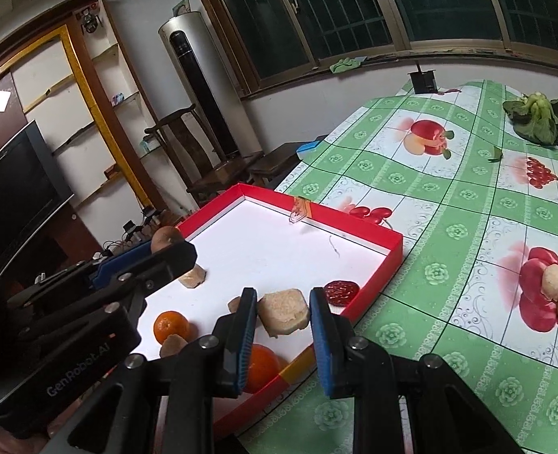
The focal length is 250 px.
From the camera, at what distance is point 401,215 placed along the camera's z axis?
0.244m

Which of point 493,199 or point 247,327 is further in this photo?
point 493,199

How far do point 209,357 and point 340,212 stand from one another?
18.7 centimetres

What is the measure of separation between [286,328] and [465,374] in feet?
0.398

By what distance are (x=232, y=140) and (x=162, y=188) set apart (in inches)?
26.88

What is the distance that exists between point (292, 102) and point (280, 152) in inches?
18.95

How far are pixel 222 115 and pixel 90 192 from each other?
45.59 inches

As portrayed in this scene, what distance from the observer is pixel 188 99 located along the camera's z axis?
5.580 ft

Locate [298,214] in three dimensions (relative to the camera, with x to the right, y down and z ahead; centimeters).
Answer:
(2.1, -1.3, 26.4)

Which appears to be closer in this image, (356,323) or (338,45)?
(356,323)

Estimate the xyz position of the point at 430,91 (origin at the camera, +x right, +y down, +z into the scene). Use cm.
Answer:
(31.6, -28.7, 39.8)

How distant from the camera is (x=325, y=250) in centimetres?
23.5

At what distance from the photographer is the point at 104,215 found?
5.223 ft

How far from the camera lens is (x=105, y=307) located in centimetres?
7.6

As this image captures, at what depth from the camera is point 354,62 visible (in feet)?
3.736

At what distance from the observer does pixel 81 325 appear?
0.219 feet

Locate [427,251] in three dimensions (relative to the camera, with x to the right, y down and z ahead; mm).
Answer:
(132, 21, 194)

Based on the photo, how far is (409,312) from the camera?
0.158 m

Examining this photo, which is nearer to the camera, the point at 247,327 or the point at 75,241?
the point at 247,327

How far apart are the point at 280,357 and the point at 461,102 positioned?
48.9cm

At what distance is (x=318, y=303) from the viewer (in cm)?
10.3

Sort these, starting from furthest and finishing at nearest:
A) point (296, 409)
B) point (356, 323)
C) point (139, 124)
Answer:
point (139, 124) → point (356, 323) → point (296, 409)

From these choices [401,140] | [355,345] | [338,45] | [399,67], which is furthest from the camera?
[338,45]
